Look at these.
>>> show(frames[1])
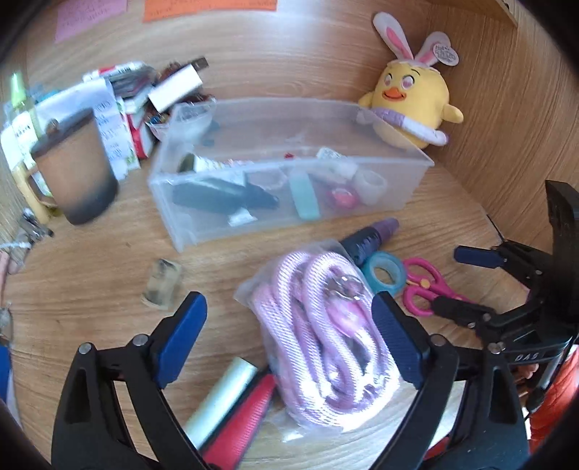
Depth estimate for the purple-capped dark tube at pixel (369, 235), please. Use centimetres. The depth is 18.1cm.
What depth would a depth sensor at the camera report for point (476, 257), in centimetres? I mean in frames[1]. That's 16.6cm.
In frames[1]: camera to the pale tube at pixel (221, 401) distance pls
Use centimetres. Looks like 10.0cm.
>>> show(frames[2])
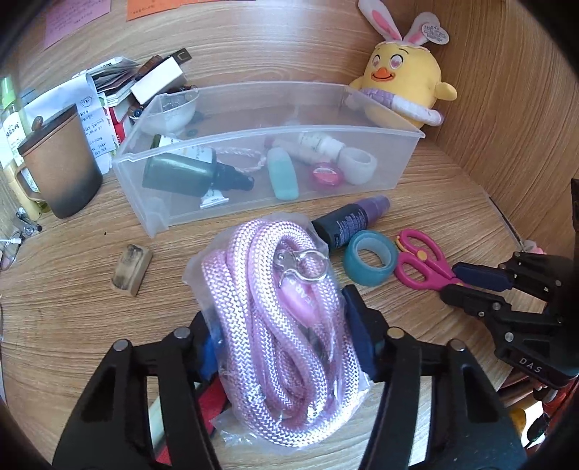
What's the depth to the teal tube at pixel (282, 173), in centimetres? That's 16.6cm.
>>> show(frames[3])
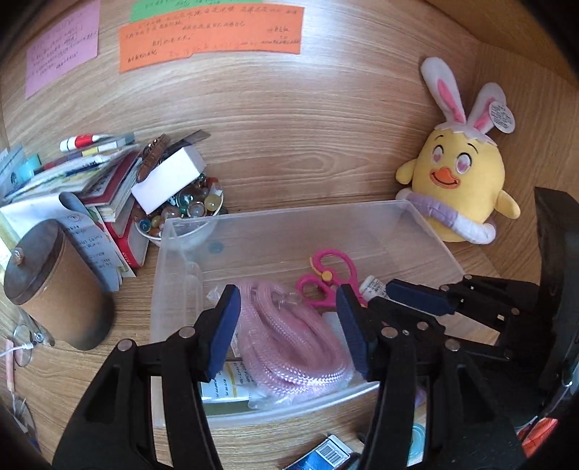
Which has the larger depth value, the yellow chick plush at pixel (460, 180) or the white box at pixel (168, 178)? The yellow chick plush is the farther one.
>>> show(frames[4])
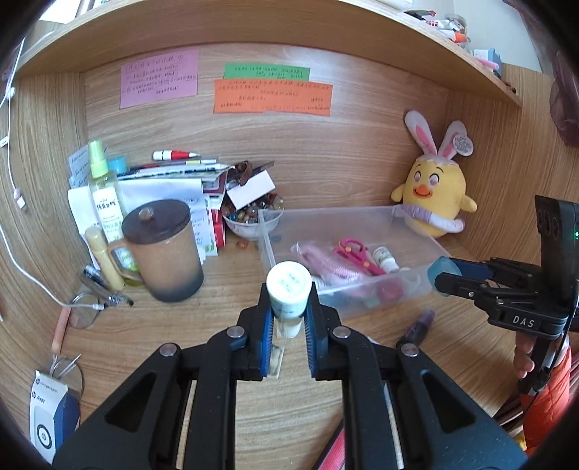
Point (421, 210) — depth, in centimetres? Estimated at 37.8cm.
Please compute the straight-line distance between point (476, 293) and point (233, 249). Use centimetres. 34.7cm or so.
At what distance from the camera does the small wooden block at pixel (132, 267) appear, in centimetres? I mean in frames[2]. I'd say 13.2cm.
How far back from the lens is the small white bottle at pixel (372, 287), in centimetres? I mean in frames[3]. 20.0cm, roughly.
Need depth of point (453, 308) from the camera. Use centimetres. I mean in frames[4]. Depth: 27.2cm.
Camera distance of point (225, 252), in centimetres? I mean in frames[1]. It's 18.5cm away.
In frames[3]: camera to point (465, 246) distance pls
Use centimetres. Maybe 29.5cm.
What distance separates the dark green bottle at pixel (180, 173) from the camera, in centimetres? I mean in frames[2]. The dark green bottle at pixel (180, 173) sits about 13.3cm away.
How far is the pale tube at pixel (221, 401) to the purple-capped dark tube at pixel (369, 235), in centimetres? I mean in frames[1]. approx 16.8cm
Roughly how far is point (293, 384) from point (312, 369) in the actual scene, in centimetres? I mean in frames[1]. They're about 1.4cm apart.
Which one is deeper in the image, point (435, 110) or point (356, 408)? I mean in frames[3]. Point (435, 110) is farther.
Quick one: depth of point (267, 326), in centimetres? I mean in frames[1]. Its depth is about 11.2cm.
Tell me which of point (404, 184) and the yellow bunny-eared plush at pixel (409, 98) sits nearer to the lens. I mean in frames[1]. Point (404, 184) is nearer.
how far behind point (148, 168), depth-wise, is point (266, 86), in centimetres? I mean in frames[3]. I'd say 4.9cm.
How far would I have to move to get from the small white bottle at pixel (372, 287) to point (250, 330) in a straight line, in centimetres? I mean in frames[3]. roughly 12.5cm
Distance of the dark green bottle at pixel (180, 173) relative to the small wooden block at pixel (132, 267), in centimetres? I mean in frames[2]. About 7.7cm.
